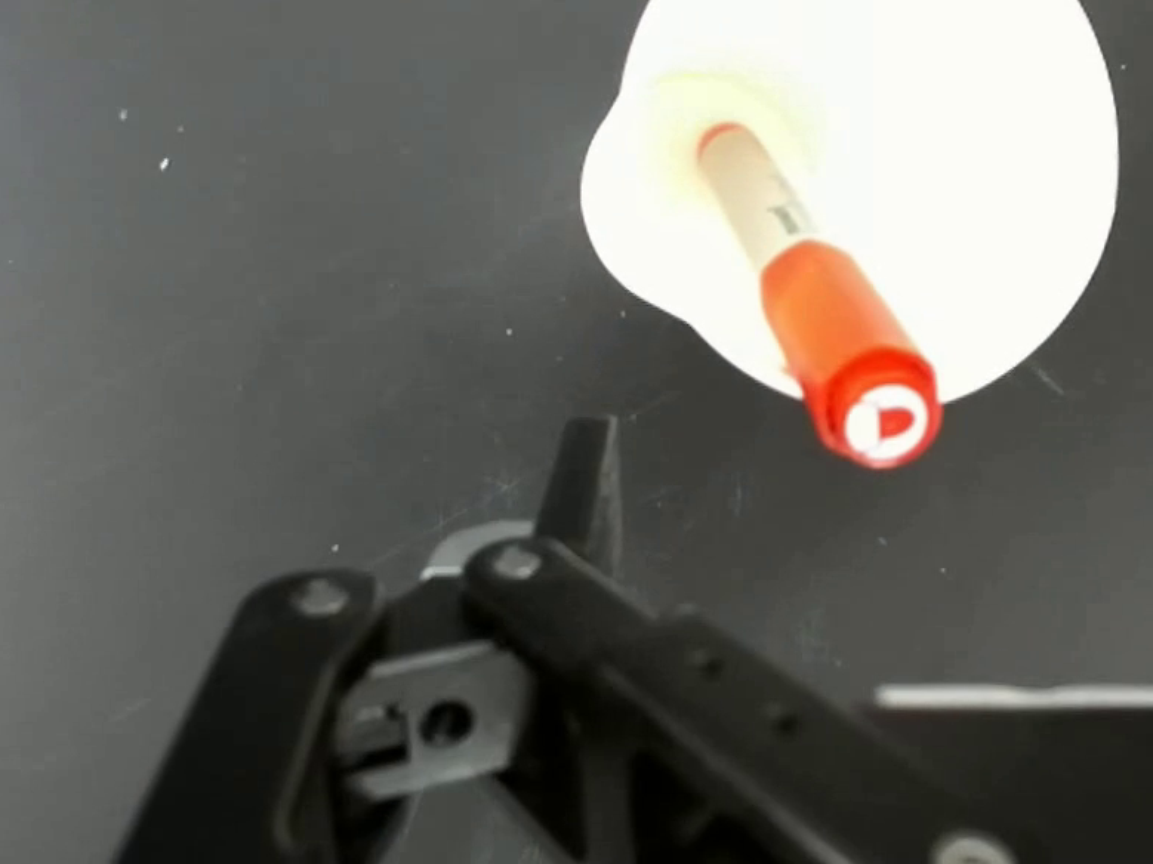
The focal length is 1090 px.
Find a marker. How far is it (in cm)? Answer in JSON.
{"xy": [856, 363], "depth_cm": 14.9}
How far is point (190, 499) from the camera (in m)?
0.247
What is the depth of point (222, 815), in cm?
8.1
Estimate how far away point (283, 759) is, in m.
0.087
